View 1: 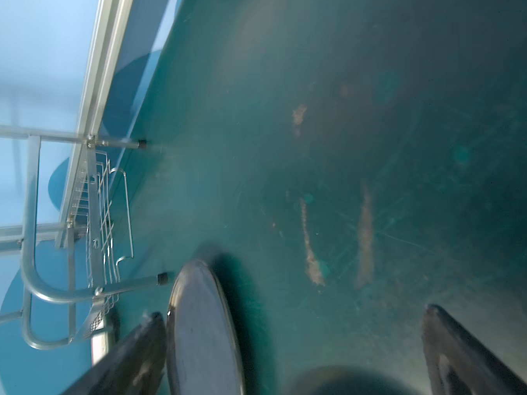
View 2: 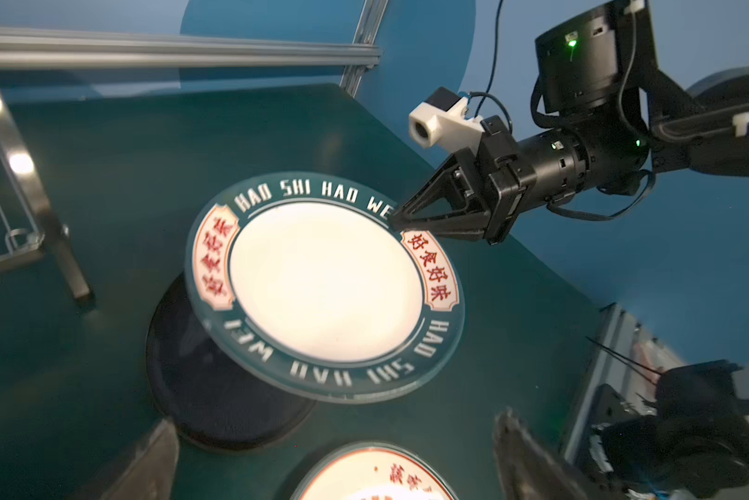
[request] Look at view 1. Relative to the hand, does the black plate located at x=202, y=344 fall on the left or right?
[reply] left
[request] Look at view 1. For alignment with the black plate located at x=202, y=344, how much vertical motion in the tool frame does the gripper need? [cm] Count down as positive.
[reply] 18.3
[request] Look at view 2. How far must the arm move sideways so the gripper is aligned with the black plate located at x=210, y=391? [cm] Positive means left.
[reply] 10.5
